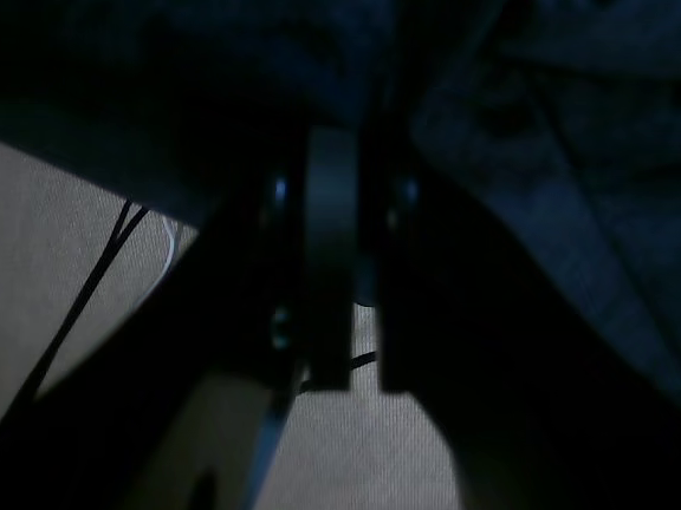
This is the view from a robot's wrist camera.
How big is the depth gap between the spot at pixel (127, 181) and the spot at pixel (493, 102) (inches)?
Roughly 1.2 in.
Does the spot at pixel (338, 175) lie farther from the camera than the spot at pixel (672, 249)? Answer yes or no.
No.
Give me the depth of the spot at pixel (423, 2). Measure in inches.
4.2 in, roughly.
If I'm looking through this camera, how far away is the spot at pixel (631, 266) (inches)?
5.0 in from the camera.
